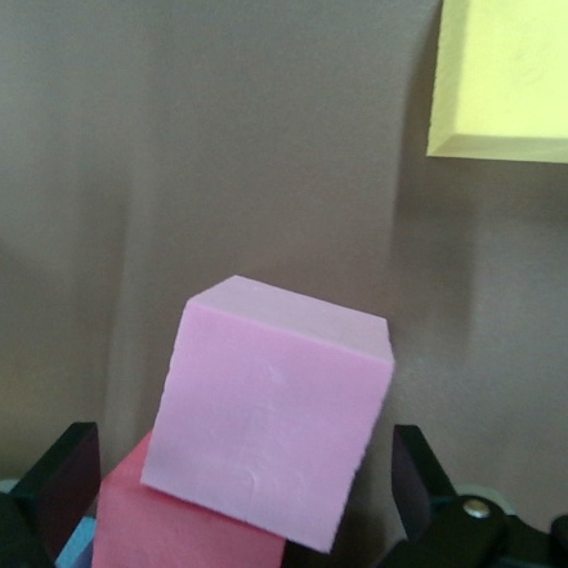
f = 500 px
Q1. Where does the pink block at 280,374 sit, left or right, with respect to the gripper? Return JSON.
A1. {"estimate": "right"}

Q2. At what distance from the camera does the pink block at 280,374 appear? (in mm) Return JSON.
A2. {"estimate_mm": 137}

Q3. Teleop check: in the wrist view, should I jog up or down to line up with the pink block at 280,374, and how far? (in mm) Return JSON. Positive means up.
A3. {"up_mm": 35}

